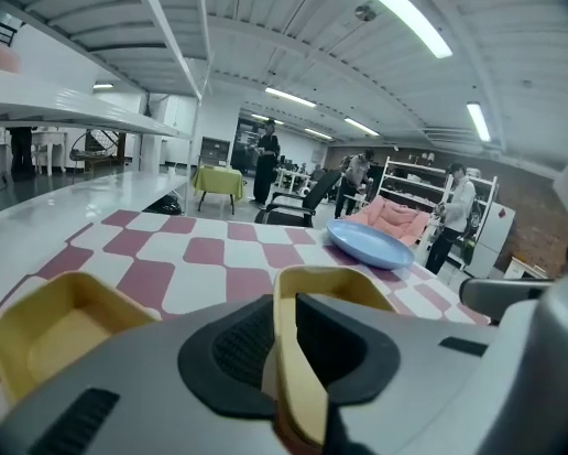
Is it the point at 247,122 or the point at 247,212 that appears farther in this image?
the point at 247,122

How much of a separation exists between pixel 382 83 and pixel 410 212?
261.5 cm

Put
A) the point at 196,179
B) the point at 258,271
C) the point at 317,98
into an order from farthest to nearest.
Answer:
1. the point at 317,98
2. the point at 196,179
3. the point at 258,271

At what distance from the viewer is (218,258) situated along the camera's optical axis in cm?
26.0

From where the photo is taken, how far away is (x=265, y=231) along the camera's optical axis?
39.8 centimetres

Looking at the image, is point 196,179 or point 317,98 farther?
point 317,98

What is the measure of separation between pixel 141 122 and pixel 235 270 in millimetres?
744

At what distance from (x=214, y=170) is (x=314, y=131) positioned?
376.6 cm

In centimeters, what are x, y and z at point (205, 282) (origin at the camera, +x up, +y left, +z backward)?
(-7.4, 10.4, -20.5)

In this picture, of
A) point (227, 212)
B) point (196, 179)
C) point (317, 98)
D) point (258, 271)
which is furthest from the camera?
point (317, 98)

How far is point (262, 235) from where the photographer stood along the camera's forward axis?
1.235 feet

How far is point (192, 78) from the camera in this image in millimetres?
857

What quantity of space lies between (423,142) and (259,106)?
492.6cm

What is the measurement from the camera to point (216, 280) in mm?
214

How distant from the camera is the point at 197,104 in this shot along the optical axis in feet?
4.23

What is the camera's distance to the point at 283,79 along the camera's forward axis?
2.98m

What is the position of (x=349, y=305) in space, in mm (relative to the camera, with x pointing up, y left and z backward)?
(-47, -38, -90)

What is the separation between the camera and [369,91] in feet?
8.41

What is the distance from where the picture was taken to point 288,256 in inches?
12.61

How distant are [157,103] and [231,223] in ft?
6.12

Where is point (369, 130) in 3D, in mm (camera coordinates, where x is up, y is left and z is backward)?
(2879, -2575, -4187)

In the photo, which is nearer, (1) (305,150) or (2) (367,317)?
(2) (367,317)

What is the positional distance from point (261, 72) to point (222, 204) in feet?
9.98
